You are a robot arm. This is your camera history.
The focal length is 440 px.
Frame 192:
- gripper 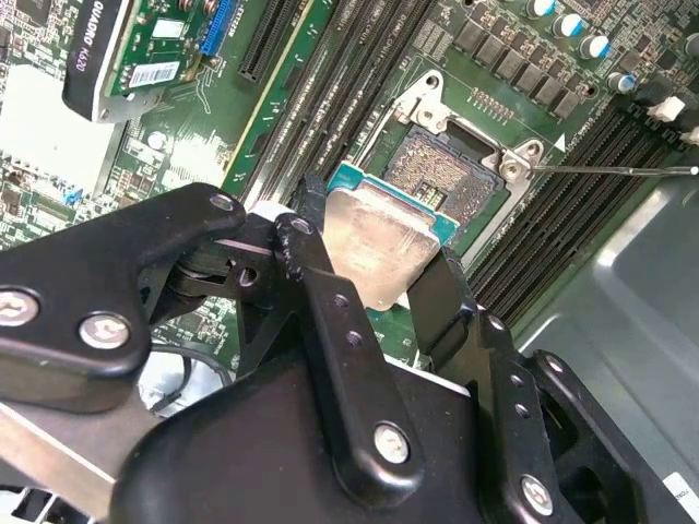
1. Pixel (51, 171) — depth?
19.4 cm, roughly.
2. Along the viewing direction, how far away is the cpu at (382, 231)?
I'd say 14.2 cm.
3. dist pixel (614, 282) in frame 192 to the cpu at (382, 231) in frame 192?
Looks like 13.4 cm.
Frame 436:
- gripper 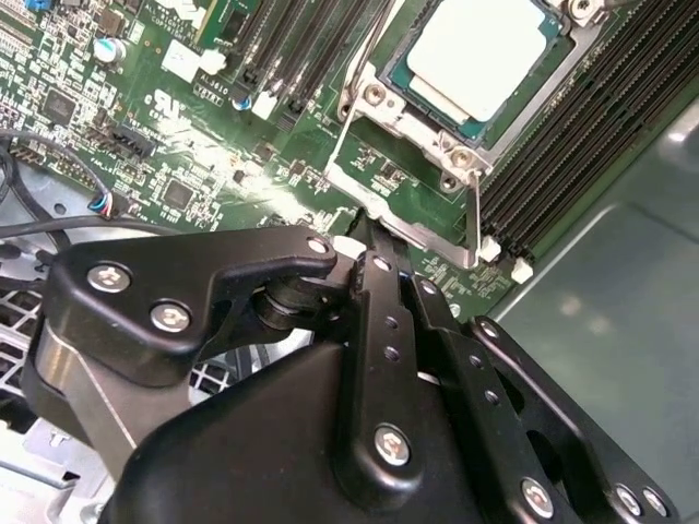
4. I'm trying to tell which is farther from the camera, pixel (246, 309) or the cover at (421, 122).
Farther: the cover at (421, 122)
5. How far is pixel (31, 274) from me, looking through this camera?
Around 22.4 cm.
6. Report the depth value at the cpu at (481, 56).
Looks like 16.7 cm.
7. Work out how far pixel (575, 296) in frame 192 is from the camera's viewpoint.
Its depth is about 22.2 cm.
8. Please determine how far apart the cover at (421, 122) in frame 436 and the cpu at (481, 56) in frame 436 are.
Close to 3.4 cm.
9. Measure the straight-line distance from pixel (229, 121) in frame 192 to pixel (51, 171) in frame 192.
Best guess: 8.4 cm.
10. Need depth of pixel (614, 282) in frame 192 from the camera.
Around 20.6 cm.
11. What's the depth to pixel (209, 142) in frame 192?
Pixel (209, 142) in frame 192 sits about 19.7 cm away.
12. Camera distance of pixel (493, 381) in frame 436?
About 9.0 cm from the camera.
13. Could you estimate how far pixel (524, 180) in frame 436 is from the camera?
It's roughly 19.5 cm from the lens.
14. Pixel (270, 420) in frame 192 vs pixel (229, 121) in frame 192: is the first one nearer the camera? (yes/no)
yes
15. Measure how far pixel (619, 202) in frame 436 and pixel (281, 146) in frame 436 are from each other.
Looks like 15.3 cm.
